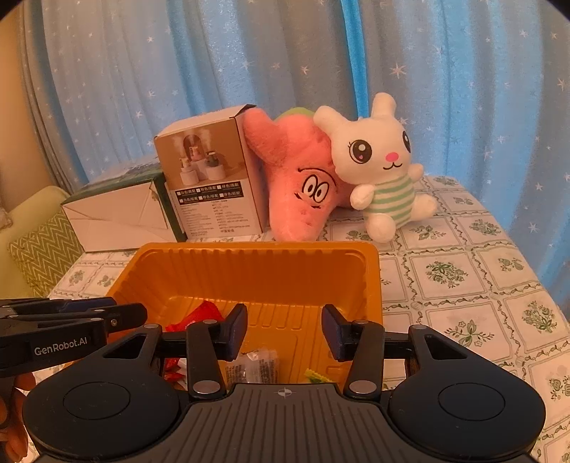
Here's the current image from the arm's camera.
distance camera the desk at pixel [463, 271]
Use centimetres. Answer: 27.0 cm.
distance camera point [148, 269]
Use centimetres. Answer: 29.4 cm.
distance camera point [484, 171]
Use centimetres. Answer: 47.5 cm.
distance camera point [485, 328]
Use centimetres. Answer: 20.4 cm.
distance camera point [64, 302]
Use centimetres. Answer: 15.8 cm.
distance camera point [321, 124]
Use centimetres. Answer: 32.2 cm.
